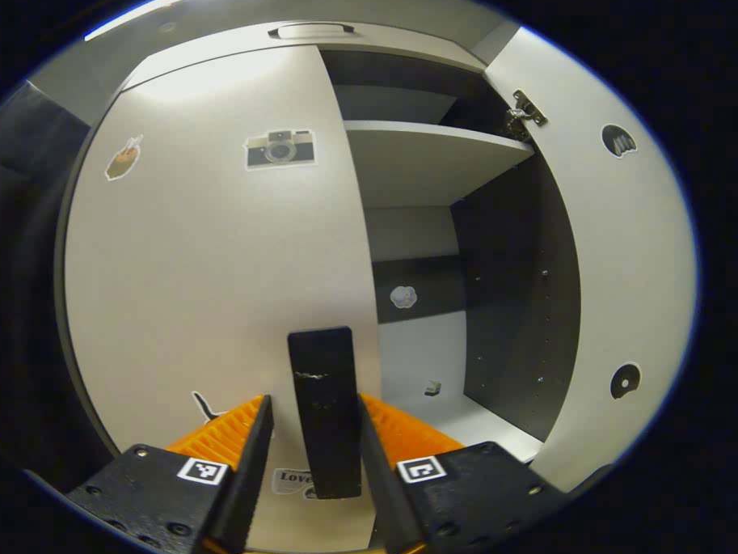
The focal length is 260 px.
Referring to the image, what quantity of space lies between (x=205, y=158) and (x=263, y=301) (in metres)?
0.12

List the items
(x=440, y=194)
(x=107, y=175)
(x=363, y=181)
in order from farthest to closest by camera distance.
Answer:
(x=440, y=194)
(x=363, y=181)
(x=107, y=175)

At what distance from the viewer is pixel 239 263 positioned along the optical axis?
135 millimetres

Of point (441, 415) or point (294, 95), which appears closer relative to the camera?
point (294, 95)

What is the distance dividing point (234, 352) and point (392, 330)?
36.2cm

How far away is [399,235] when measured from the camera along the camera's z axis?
0.47 m

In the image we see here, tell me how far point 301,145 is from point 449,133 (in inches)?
6.16

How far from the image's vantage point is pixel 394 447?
0.08 m

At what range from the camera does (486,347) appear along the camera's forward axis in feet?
1.39

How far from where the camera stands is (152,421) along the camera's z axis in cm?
11.1

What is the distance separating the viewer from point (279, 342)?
0.448 ft

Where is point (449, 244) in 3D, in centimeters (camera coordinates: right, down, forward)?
(15.9, -7.0, 48.3)

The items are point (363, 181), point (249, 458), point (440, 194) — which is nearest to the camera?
point (249, 458)

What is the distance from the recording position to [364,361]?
5.74 inches

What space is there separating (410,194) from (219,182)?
315 mm

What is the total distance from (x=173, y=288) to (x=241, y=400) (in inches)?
3.61

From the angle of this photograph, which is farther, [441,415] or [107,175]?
[441,415]

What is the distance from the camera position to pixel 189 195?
130mm

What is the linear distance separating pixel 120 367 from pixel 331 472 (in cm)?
16.8

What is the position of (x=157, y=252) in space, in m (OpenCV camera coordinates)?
(-0.132, -0.019, 0.122)

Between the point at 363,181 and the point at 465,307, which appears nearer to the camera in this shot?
the point at 363,181

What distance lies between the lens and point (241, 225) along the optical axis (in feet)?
0.45

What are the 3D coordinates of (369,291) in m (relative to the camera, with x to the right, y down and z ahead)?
(0.001, 0.009, 0.149)
